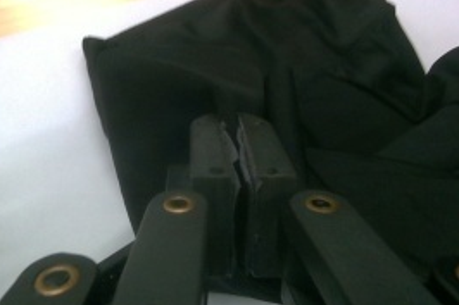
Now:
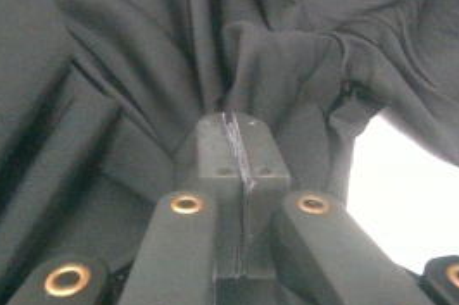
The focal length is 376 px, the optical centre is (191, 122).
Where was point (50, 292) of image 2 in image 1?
on the gripper
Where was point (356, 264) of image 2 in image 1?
on the gripper
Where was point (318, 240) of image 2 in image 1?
on the gripper
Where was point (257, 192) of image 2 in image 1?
moved
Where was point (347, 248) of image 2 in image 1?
on the gripper
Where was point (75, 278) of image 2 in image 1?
on the gripper
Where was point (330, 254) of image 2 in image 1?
on the gripper
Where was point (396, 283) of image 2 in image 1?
on the gripper
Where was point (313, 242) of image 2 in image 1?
on the gripper
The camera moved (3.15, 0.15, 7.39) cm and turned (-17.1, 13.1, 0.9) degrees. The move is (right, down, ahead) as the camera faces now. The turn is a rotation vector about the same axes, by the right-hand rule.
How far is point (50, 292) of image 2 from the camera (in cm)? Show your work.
Match in image 1: it moves with the camera, so can't triangulate
Depth by eye ≈ 5.4 cm
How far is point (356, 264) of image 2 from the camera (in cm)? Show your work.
Match in image 1: it moves with the camera, so can't triangulate
Depth by eye ≈ 5.7 cm
